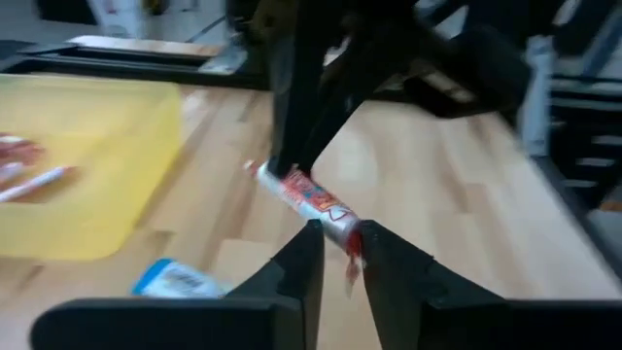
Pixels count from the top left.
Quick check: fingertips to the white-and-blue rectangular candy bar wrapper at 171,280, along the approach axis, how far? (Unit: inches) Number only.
3.3
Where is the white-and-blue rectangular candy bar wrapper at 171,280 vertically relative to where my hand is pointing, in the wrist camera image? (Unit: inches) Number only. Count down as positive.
3.4
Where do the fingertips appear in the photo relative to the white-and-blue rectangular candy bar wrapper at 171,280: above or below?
above
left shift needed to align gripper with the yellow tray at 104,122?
yes
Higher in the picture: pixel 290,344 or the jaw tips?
the jaw tips
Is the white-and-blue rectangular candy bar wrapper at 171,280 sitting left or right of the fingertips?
left
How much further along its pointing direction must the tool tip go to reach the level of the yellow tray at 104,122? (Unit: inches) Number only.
10.5
